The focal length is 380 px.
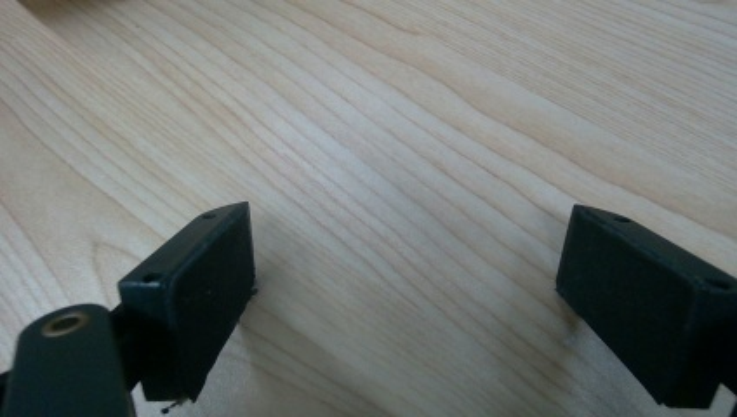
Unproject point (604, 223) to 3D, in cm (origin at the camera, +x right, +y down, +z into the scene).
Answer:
(4.8, 0.3, 7.7)

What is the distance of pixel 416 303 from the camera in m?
0.100

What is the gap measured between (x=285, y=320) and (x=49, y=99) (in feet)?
0.395

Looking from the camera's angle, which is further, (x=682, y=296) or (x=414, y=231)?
(x=414, y=231)

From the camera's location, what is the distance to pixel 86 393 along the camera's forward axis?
0.046 meters

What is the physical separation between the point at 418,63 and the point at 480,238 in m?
0.072

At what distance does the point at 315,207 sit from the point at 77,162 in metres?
0.080

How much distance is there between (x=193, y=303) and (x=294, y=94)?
0.293ft

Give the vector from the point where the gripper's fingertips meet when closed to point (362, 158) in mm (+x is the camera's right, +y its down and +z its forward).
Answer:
(-11, -22, 9)

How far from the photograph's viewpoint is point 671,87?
0.443 ft

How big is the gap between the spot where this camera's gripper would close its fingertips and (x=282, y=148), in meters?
0.046

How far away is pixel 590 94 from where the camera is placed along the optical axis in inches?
5.26

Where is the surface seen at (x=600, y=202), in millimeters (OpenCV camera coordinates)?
(71, -2, 114)

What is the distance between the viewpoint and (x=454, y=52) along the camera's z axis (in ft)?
0.470

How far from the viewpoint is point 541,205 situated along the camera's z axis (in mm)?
113

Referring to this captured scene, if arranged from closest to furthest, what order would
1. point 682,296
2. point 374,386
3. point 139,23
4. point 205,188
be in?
point 682,296, point 374,386, point 205,188, point 139,23

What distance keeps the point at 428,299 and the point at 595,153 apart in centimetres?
7.5

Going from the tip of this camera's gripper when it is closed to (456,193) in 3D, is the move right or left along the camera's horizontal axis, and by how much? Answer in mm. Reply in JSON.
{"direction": "right", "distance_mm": 18}

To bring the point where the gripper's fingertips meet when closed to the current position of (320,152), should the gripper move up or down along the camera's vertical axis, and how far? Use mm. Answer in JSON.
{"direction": "up", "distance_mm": 25}

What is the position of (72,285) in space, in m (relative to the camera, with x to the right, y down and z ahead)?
(-0.081, 0.021, 0.103)

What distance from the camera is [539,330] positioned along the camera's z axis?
97mm

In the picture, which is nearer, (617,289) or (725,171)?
(617,289)

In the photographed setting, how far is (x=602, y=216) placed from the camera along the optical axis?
0.262ft

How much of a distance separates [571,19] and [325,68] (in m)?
0.101

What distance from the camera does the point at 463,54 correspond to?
143mm

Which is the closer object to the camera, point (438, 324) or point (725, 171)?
point (438, 324)

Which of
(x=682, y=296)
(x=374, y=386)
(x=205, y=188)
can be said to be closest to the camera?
(x=682, y=296)
